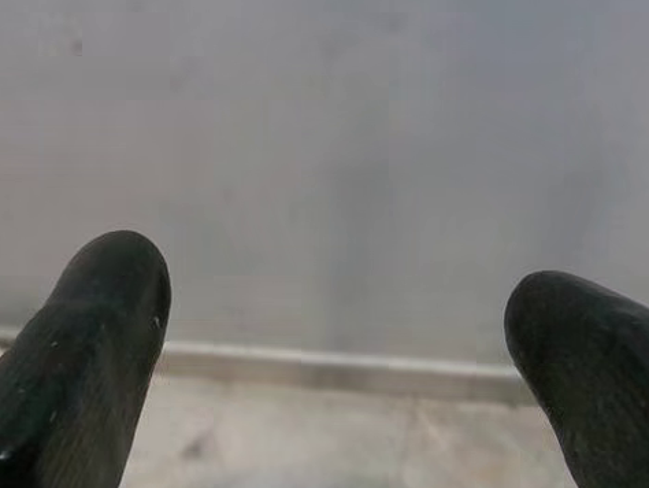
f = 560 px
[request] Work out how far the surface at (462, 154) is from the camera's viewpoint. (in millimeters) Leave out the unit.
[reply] 785
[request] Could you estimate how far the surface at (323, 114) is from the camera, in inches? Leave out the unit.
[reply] 30.6
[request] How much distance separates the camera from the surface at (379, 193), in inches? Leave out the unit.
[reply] 32.2
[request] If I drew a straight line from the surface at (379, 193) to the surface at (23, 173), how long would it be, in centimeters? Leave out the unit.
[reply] 54.9
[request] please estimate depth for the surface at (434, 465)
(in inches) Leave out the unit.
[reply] 36.6
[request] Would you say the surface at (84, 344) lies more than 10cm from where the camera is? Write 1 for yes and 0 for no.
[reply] 0
